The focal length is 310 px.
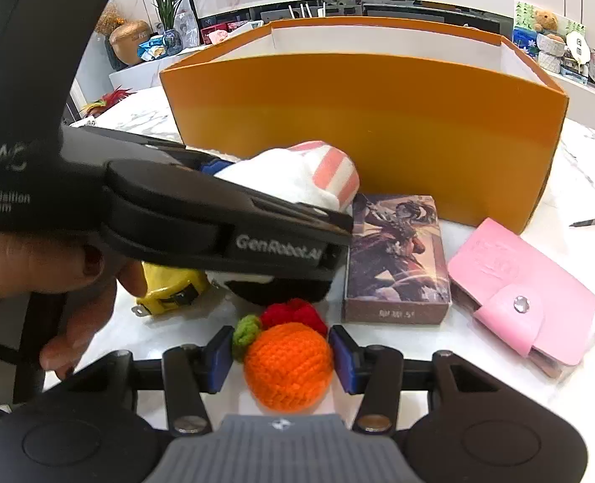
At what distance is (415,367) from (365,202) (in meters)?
0.11

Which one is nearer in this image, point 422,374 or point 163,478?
point 163,478

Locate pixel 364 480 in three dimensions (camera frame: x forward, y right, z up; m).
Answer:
(0.037, 0.011, -0.037)

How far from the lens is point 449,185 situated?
173 millimetres

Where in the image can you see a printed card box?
[395,261]

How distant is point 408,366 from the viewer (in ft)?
0.28

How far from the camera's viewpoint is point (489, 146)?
142mm

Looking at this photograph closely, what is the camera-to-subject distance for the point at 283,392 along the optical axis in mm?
101

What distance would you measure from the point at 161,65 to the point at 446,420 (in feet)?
4.98

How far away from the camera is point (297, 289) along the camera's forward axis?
0.15 metres

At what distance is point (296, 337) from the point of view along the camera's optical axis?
0.11 metres

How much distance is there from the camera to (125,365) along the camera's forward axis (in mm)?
73

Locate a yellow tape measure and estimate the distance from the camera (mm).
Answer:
(171, 289), 155 mm

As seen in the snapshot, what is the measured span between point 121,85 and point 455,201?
1.49 meters

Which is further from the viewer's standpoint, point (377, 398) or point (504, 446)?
point (377, 398)

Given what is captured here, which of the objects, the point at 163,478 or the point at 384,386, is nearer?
the point at 163,478

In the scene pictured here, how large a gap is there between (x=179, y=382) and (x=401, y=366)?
0.203 feet

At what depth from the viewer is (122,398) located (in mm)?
59

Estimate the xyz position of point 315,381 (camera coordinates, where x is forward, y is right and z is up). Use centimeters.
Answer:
(10.4, 0.7, -5.0)
